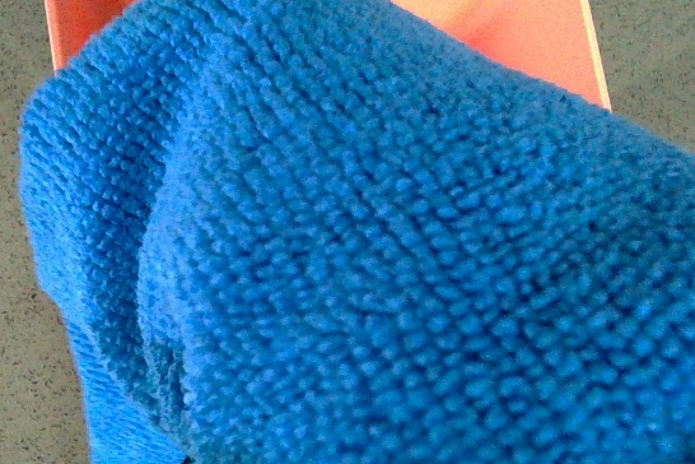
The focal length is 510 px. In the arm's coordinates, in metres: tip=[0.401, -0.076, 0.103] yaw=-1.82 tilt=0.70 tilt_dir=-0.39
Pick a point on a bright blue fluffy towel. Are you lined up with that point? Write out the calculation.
Bright blue fluffy towel: pixel (385, 288)
Where the gripper would land if lowered vertically: (335, 382)
Offset right in the image ≈ -0.002 m
Offset up in the image ≈ 0.014 m
Image right, in the arm's axes = (cos(yaw), sin(yaw)) = (cos(-1.82), sin(-1.82)) = (-0.247, -0.969)
Image up, in the arm's axes = (-sin(yaw), cos(yaw)) = (0.969, -0.247)
Move = offset right · image right + offset up · image up = -0.002 · (-0.247, -0.969) + 0.014 · (0.969, -0.247) = (0.014, -0.002) m
Target = tip + move = (0.401, -0.076) + (0.014, -0.002) = (0.415, -0.078) m
Distance to move = √(0.014² + (-0.002)²) = 0.014 m
Lined up (within 0.02 m)? 0.014 < 0.02, so yes
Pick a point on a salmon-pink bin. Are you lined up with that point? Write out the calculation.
Salmon-pink bin: pixel (512, 14)
Where the gripper would land if lowered vertically: (335, 382)
Offset right in the image ≈ 0.127 m
Offset up in the image ≈ 0.191 m
Image right, in the arm's axes = (cos(yaw), sin(yaw)) = (cos(-1.82), sin(-1.82)) = (-0.247, -0.969)
Image up, in the arm's axes = (-sin(yaw), cos(yaw)) = (0.969, -0.247)
Move = offset right · image right + offset up · image up = 0.127 · (-0.247, -0.969) + 0.191 · (0.969, -0.247) = (0.154, -0.170) m
Target = tip + move = (0.401, -0.076) + (0.154, -0.170) = (0.555, -0.246) m
Distance to move = √(0.154² + (-0.170)²) = 0.229 m
Lined up (within 0.02 m)? 0.229 ≥ 0.02, so no
